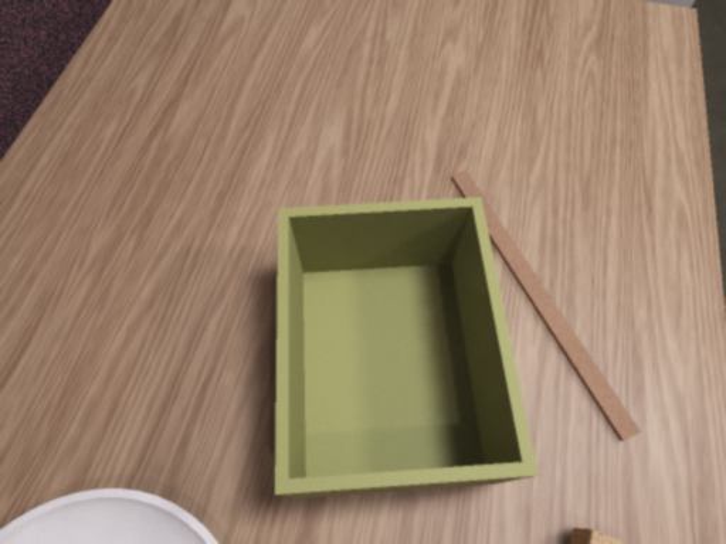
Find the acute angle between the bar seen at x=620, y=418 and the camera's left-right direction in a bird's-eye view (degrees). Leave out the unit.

66

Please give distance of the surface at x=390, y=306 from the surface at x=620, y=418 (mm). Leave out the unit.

179

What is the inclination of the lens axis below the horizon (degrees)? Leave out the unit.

64

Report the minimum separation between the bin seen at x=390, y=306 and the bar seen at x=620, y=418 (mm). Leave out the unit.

33

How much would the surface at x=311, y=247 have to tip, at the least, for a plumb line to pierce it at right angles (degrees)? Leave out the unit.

90

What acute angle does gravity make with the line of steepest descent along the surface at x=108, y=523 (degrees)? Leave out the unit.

59

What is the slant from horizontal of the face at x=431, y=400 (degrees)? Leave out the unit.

0

